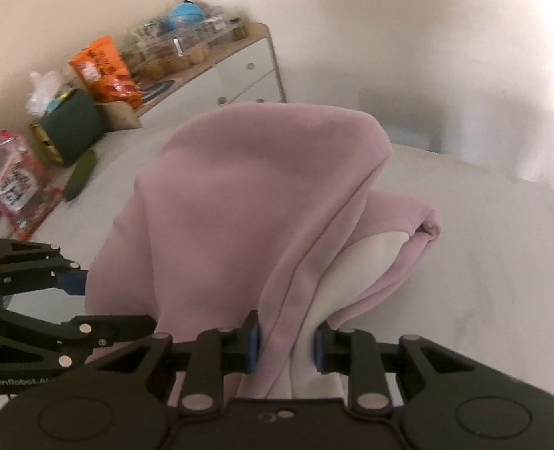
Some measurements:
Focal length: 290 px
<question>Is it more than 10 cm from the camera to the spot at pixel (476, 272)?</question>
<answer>Yes.</answer>
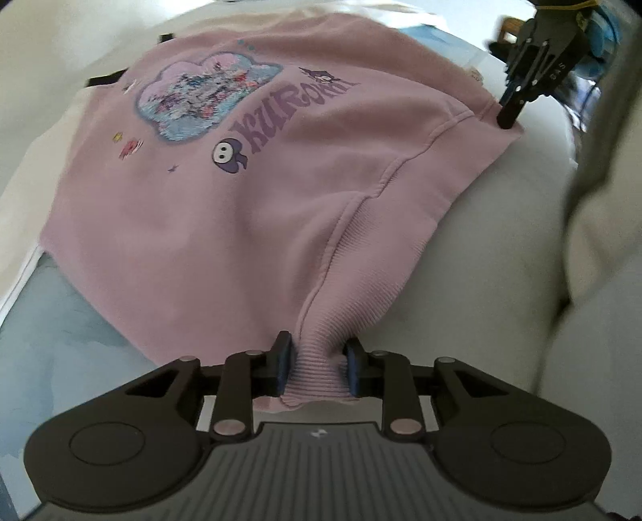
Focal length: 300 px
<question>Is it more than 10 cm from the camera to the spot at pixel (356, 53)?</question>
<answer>Yes.</answer>
